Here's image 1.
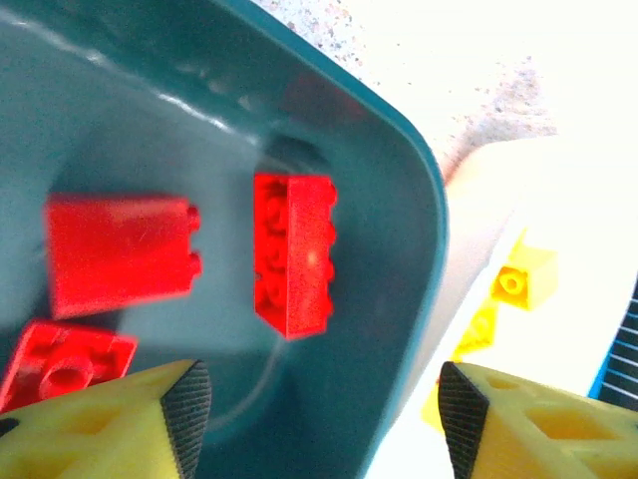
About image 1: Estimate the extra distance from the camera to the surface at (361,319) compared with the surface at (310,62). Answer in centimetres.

That's about 6 centimetres.

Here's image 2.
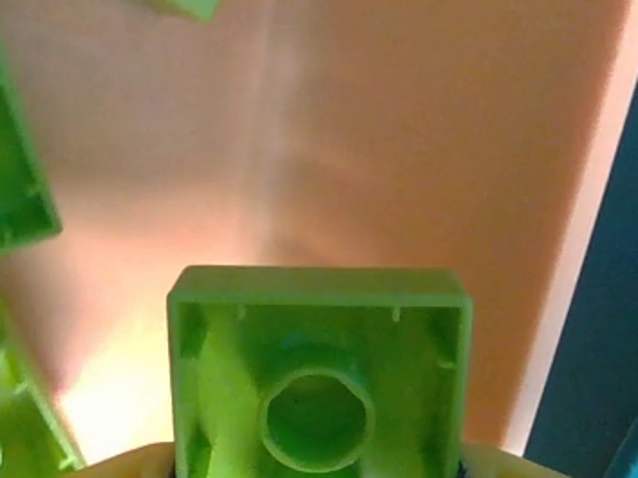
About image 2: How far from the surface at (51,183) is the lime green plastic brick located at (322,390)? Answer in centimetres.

6 centimetres or so.

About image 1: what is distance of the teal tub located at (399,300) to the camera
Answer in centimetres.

About 15 centimetres from the camera.

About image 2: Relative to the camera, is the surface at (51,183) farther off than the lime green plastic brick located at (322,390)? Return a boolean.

True

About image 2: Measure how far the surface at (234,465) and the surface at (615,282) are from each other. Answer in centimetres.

I'd say 8 centimetres.

